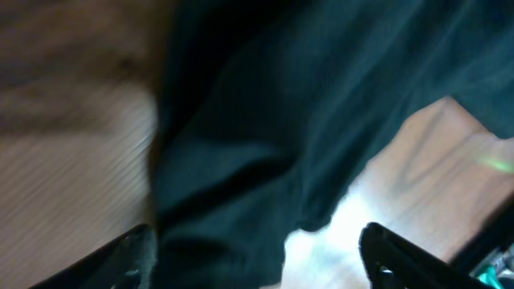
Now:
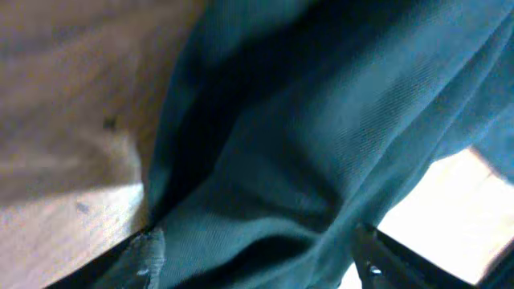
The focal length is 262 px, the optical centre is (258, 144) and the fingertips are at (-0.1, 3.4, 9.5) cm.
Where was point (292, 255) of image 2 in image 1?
[282, 173]
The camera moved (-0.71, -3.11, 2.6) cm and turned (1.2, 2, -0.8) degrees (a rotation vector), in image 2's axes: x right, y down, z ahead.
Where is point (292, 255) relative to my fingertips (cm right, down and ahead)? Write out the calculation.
Match in image 1: (282, 173)
Lens distortion: small
With the camera's turn undone = (282, 173) rotated by (-1.2, -2, 0.8) degrees = (272, 179)
Parallax in y = 179 - 255 = -76 px
Pixels from centre = 179 - 144 = 35 px
Depth = (focal length × move down - pixels from centre × move ahead) / parallax = (262 × (-3.11) - 35 × 2.6) / (-76) = (-814.82 - 91) / (-76) = -905.82 / (-76) = 11.9 cm
Right of the camera = (x - centre x) × depth / focal length = (292 - 258) × 11.9 / 262 = 1.5 cm
Down from the camera = (y - centre y) × depth / focal length = (255 - 144) × 11.9 / 262 = 5.0 cm
Offset = (right, down, depth) - fingertips = (1.5, 5.0, 11.9) - (-0.1, 3.4, 9.5) = (1.6, 1.6, 2.4) cm
Would the fingertips close on that exact spot? no
